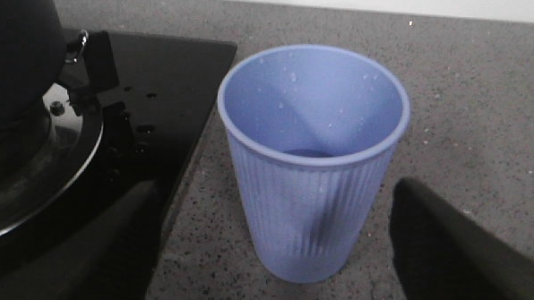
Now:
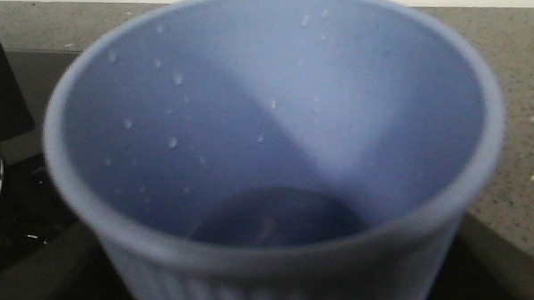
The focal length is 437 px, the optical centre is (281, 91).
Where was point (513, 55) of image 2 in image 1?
[437, 53]
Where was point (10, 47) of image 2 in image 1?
[78, 26]
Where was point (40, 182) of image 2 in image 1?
[126, 118]
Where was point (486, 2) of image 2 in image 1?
[428, 11]
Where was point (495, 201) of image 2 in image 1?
[399, 142]
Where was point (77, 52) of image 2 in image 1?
[129, 32]
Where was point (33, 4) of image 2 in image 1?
out of view
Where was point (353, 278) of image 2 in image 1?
on the gripper
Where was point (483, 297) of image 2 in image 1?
on the gripper
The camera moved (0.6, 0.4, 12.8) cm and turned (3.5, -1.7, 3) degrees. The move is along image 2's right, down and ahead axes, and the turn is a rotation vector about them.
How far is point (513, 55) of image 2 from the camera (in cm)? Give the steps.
Same point in image 1: (437, 53)
Lens distortion: small
With the camera's turn undone = (437, 53) rotated by (-3.5, 1.7, -3) degrees = (450, 71)
Shift in x = 450 - 513 = -63 px
Pixels from centre = 450 - 281 = 169 px
Depth = (focal length × move right - pixels from centre × move ahead) / shift = (437 × 0.6 - 169 × 12.8) / (-63) = (262.2 - 2163.2) / (-63) = -1901 / (-63) = 30.2 cm
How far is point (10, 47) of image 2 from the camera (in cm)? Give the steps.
Same point in image 1: (78, 26)
Lens distortion: small
With the camera's turn undone = (78, 26) rotated by (-3.5, 1.7, -3) degrees = (92, 64)
Shift in x = 92 - 10 = 82 px
Pixels from centre = 92 - 281 = -189 px
Depth = (focal length × move right - pixels from centre × move ahead) / shift = (437 × 0.6 - (-189) × 12.8) / 82 = (262.2 - (-2419.2)) / 82 = 2681.4 / 82 = 32.7 cm
